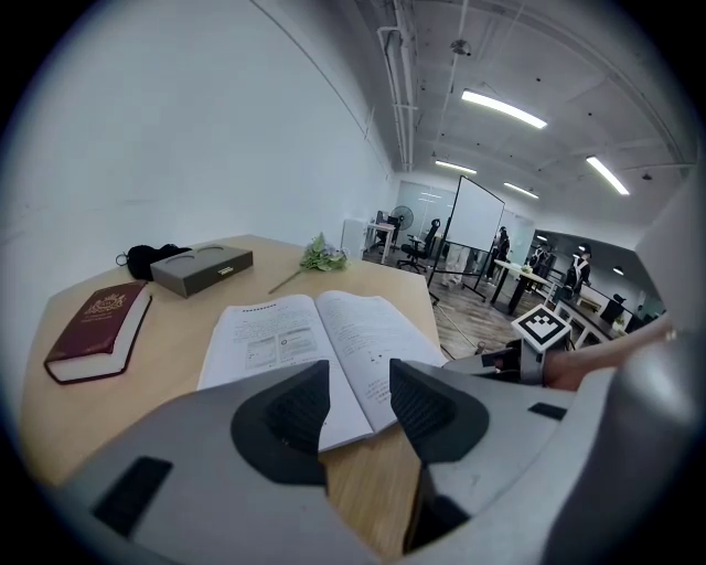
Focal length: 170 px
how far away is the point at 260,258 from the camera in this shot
547mm
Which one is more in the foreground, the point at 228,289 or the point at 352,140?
the point at 228,289
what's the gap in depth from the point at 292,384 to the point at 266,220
956mm
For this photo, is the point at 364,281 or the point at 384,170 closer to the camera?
the point at 364,281
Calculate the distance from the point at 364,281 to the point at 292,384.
460mm
